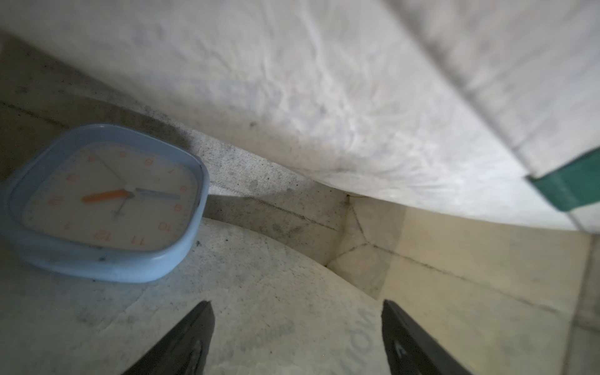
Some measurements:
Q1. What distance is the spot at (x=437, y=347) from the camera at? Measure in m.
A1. 0.066 metres

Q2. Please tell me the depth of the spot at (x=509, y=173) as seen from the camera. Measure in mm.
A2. 70 millimetres

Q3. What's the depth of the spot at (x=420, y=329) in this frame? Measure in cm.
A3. 7.3 centimetres

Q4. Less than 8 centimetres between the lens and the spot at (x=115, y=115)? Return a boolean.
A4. false

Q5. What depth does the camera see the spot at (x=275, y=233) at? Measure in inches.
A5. 10.0 inches

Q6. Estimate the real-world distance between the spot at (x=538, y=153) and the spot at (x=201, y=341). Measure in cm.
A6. 12.9 centimetres

